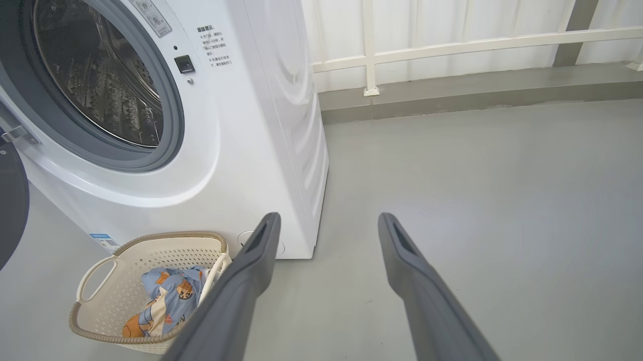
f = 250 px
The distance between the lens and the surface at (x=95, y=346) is 0.501 metres.
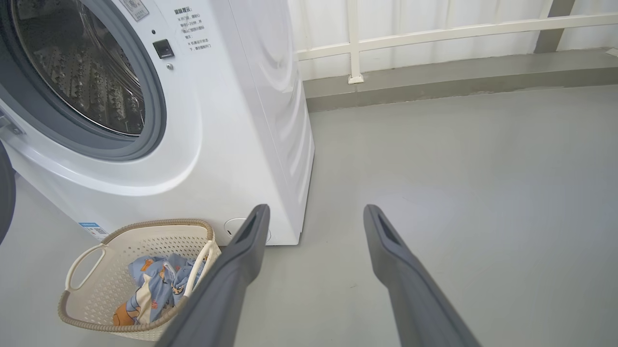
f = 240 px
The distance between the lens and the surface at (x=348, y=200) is 0.649 metres.
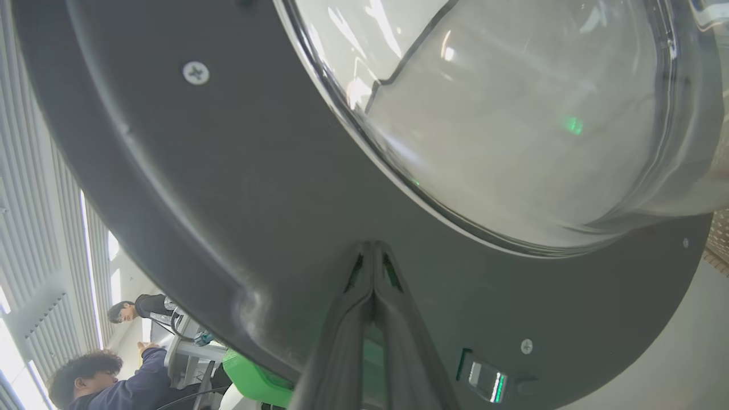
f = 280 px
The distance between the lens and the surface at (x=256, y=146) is 0.075 metres.
